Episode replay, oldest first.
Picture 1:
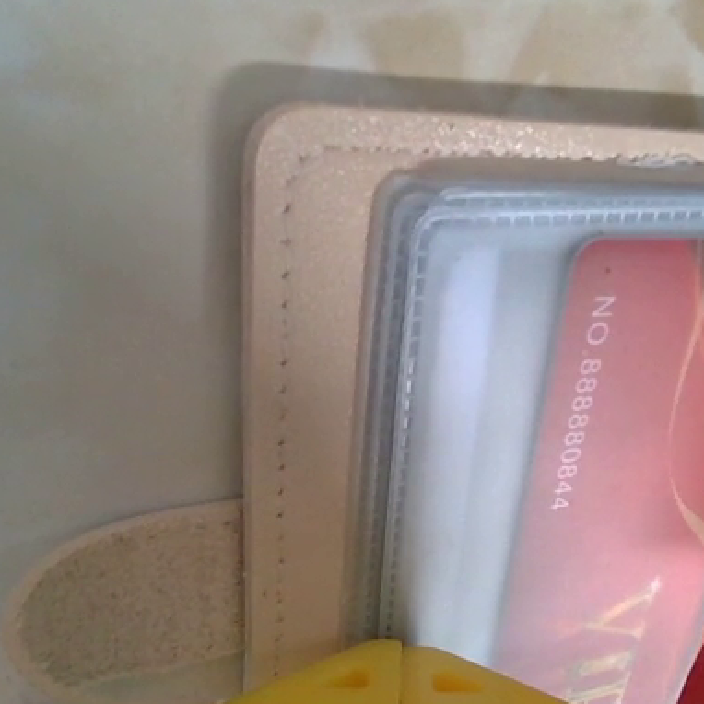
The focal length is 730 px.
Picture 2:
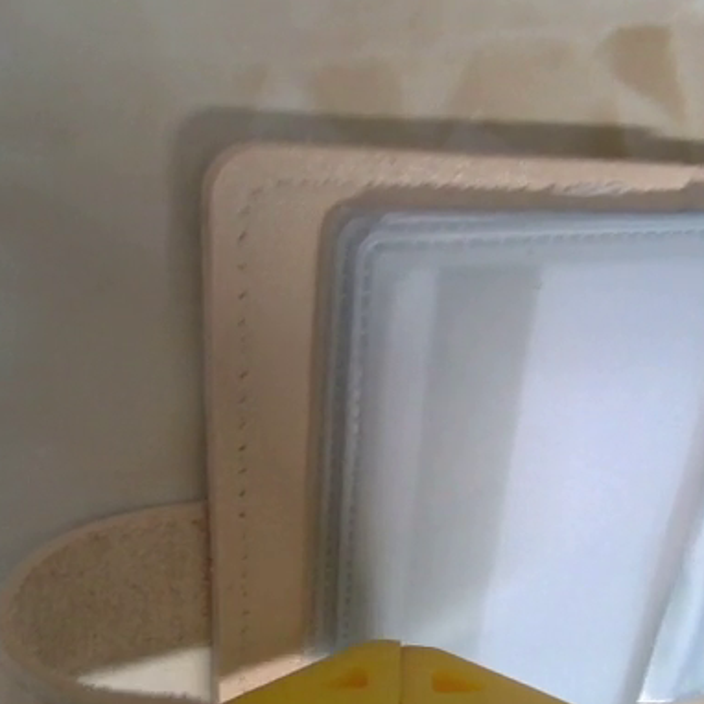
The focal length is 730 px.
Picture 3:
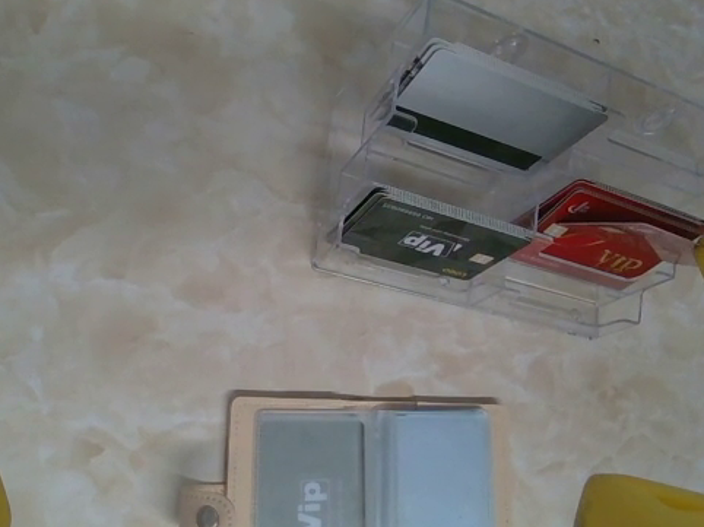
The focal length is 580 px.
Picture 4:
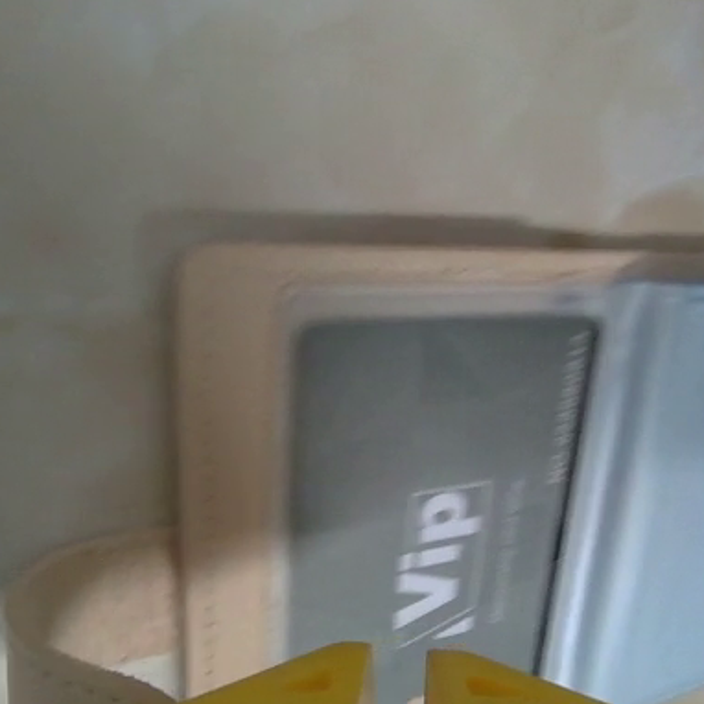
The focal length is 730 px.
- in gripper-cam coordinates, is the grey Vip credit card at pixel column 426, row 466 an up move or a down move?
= up
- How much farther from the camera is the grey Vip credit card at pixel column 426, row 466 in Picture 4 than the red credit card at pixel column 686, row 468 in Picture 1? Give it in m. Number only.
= 0.02
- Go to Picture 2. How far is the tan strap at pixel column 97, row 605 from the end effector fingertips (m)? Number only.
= 0.04
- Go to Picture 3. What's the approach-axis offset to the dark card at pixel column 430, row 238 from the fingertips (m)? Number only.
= 0.20
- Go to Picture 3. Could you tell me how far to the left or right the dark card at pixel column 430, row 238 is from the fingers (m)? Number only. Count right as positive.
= 0.07
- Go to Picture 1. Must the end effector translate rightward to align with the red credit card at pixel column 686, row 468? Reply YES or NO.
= YES
